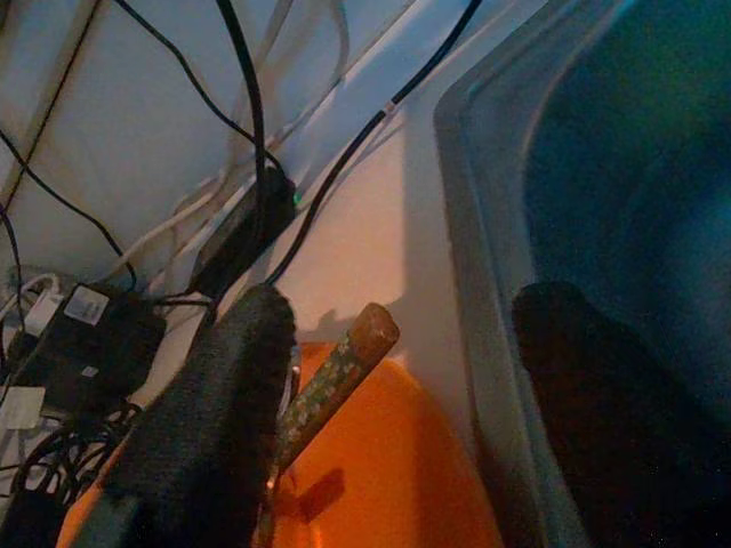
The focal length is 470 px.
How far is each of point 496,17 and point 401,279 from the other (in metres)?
0.18

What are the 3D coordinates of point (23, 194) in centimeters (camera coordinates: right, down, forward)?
(-32.9, -7.4, 44.1)

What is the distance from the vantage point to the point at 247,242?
403mm

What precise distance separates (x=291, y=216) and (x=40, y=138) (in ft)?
0.73

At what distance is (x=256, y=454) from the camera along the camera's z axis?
71 millimetres

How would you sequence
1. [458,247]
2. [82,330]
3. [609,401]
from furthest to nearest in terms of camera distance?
1. [82,330]
2. [458,247]
3. [609,401]

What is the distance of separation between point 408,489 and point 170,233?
1.291 feet

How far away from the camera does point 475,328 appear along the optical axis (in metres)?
0.18

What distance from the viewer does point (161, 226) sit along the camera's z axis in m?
0.46

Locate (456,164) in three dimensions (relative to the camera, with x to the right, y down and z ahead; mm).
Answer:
(48, -57, 247)

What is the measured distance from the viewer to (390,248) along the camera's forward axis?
256mm

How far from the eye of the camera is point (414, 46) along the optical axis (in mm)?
325

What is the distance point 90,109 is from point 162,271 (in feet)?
0.64

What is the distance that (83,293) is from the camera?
493mm

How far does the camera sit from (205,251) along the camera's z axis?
44.6 centimetres

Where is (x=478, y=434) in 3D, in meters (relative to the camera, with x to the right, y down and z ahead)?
(0.038, 0.055, 0.156)

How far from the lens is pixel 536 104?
8.86 inches

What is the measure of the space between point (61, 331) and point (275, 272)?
0.890 ft

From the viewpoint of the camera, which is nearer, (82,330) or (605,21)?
(605,21)

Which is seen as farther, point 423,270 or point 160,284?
point 160,284

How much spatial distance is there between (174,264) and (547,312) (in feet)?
1.57

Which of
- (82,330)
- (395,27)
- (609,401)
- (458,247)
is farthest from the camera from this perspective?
(82,330)

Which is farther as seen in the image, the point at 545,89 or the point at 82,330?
the point at 82,330
